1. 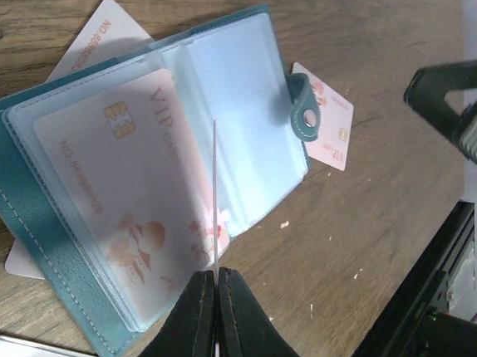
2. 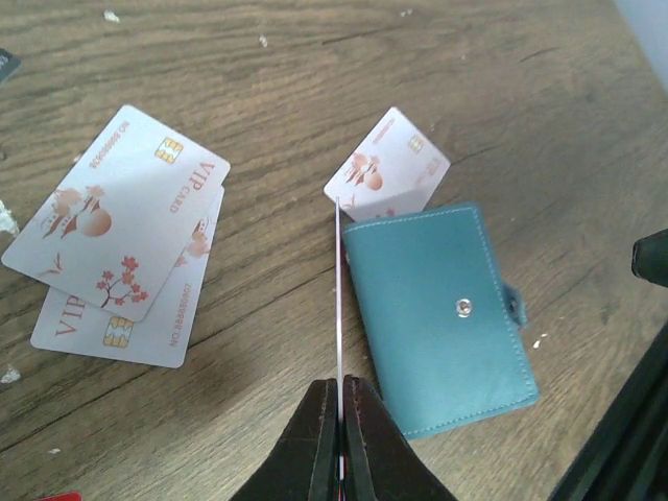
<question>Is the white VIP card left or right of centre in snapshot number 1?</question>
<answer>left</answer>
